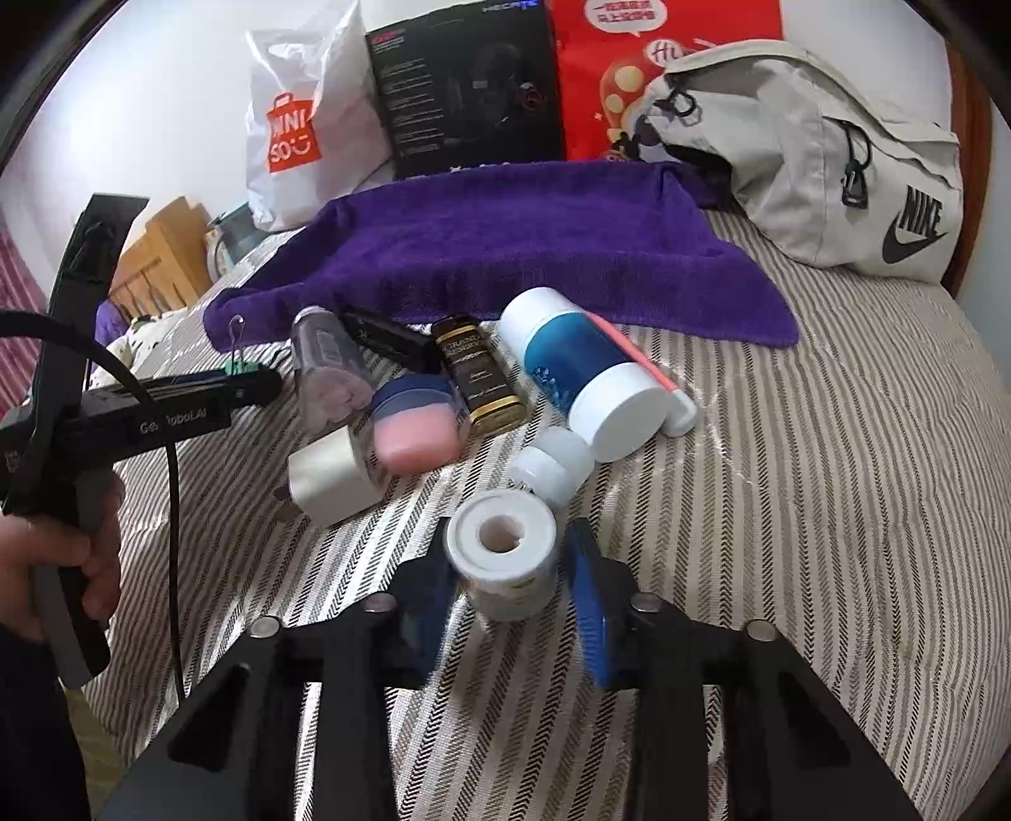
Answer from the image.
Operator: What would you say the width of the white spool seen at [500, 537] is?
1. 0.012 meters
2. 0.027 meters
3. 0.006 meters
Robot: 2
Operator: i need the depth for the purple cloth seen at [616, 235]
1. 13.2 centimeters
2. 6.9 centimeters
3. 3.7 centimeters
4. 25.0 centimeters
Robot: 4
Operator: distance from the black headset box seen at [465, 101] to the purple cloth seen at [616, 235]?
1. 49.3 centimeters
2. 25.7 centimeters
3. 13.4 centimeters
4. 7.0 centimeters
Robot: 2
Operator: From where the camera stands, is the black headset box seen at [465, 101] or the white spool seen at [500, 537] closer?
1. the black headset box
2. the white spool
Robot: 2
